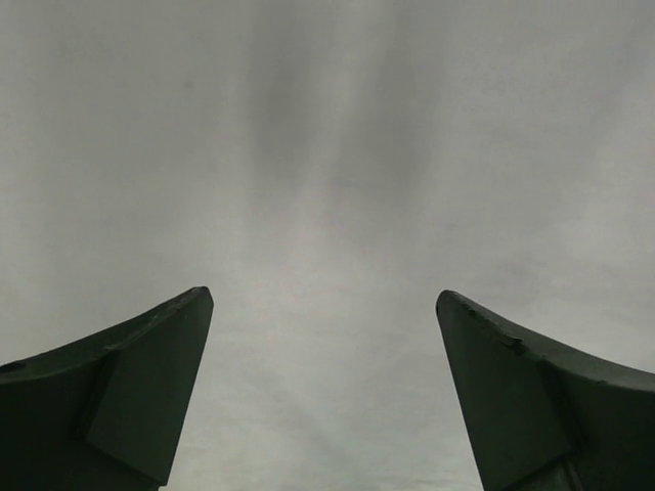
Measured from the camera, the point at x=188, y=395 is 12.8 cm away.
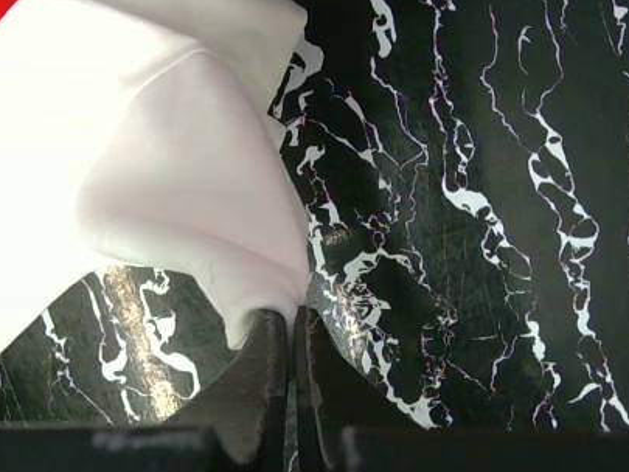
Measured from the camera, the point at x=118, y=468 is 3.2 cm away.
